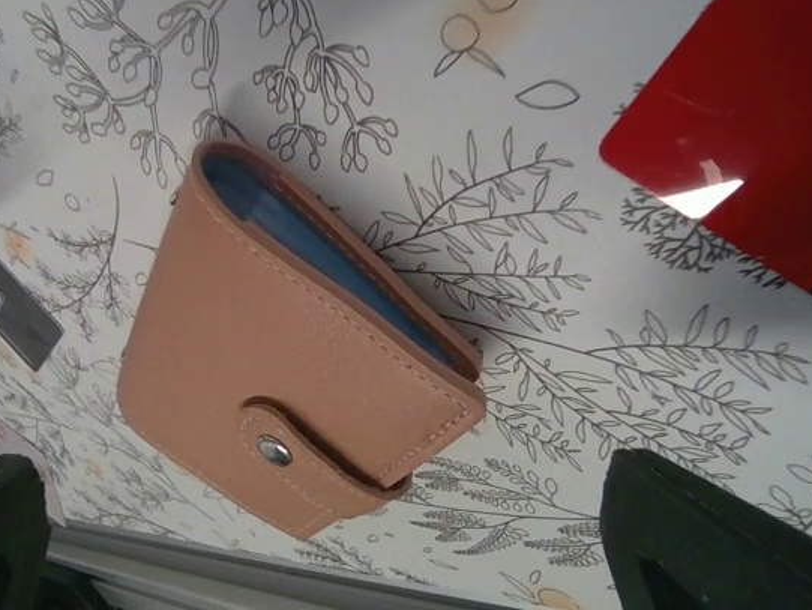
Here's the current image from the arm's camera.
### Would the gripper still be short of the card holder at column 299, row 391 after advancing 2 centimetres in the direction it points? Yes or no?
yes

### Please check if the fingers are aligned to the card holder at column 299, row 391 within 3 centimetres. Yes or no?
yes

